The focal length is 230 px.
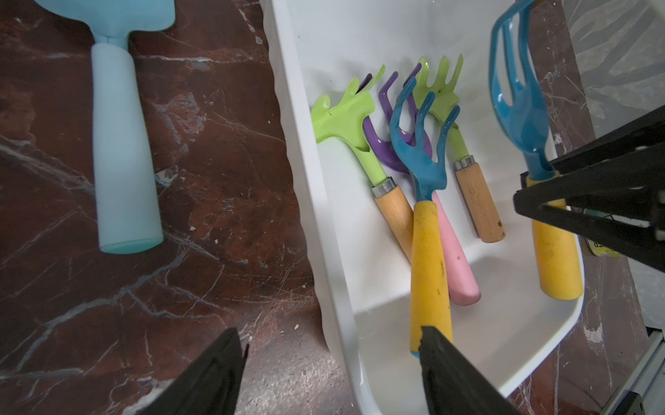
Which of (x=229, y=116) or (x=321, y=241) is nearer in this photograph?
(x=321, y=241)

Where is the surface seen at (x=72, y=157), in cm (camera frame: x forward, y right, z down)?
(12.3, -13.9, -2.5)

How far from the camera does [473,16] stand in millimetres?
252

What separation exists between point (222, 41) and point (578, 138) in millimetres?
612

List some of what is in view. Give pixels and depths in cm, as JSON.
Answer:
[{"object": "yellow handle", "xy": [428, 230], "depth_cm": 17.4}]

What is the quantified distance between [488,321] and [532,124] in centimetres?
15.3

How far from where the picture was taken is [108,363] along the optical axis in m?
0.118

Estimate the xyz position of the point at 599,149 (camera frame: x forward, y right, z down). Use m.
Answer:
(0.145, 0.163, -0.033)

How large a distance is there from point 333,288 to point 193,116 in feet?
0.451

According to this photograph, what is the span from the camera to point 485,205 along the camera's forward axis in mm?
241

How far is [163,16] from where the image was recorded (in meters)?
0.145

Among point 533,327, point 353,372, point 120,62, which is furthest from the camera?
point 533,327

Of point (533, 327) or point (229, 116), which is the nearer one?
point (229, 116)

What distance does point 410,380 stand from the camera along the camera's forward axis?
150mm

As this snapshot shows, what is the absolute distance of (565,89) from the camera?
17.89 inches

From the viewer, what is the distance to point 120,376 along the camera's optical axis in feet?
0.393

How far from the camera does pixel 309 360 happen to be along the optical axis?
16.4cm

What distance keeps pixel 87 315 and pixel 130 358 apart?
1.18 inches
